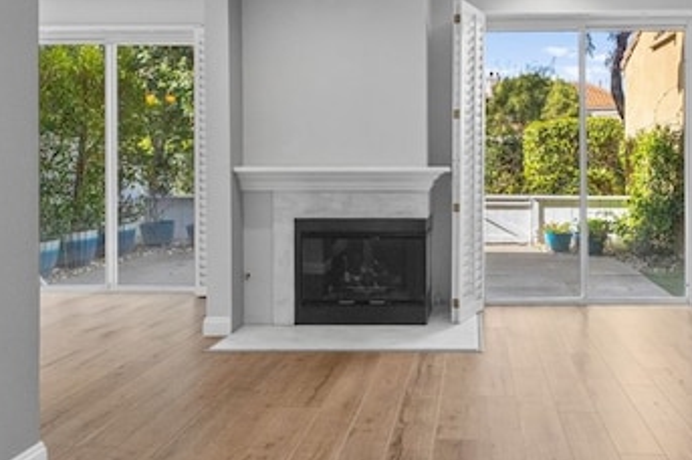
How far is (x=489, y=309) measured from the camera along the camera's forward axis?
17.4 ft

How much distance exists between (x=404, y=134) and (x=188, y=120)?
254cm

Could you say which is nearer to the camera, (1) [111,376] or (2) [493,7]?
(1) [111,376]

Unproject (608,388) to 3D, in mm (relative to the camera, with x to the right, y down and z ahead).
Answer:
(1330, 804, 3395)

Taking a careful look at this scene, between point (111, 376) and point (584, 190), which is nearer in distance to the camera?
point (111, 376)

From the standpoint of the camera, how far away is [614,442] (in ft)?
9.00

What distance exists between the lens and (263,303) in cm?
502

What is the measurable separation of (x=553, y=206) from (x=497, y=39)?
146 centimetres

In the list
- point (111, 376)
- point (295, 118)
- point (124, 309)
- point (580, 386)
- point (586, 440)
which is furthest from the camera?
point (124, 309)

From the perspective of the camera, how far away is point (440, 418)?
3.13m

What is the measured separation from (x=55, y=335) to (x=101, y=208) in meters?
1.83

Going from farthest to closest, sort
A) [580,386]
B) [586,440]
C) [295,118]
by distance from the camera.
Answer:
[295,118]
[580,386]
[586,440]

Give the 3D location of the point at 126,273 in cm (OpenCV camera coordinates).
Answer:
(-193, 36, 668)

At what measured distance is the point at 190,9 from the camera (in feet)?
20.7

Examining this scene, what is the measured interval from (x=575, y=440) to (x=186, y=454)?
156 cm

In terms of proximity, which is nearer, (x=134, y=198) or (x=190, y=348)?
(x=190, y=348)

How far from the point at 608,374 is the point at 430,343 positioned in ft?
3.76

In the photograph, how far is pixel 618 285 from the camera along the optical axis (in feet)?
19.1

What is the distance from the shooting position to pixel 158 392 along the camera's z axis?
12.3ft

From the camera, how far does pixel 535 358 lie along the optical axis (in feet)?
13.0

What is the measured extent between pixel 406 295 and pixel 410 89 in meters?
1.45

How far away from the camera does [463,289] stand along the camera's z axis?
4871mm

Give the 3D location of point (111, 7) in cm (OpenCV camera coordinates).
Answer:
(-204, -200, 635)
